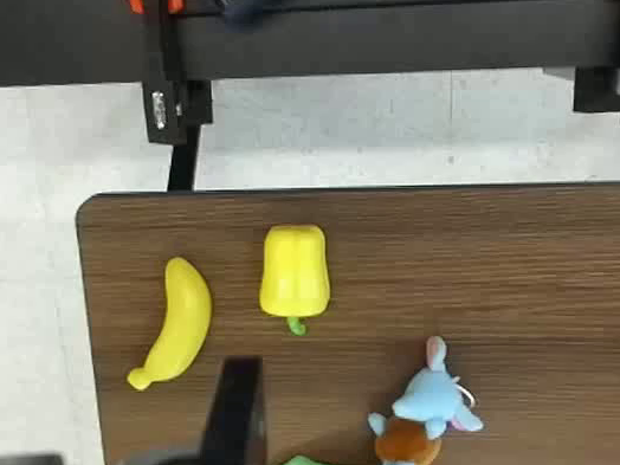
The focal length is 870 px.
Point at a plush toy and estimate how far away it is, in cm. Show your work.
Pixel: (428, 405)
Edge pixels: (394, 412), (456, 383)
Span in the image = sqrt((456 - 394)^2 + (412 - 383)^2) = 68 px
Real span: about 4.6 cm
Distance from the camera = focal length * real span / span in the image = 870 * 4.6 / 68 = 58.9 cm
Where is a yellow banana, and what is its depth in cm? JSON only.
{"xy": [186, 314], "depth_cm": 56.9}
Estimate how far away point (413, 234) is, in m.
0.574
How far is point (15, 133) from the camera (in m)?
1.238
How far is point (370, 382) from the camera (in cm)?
61.7
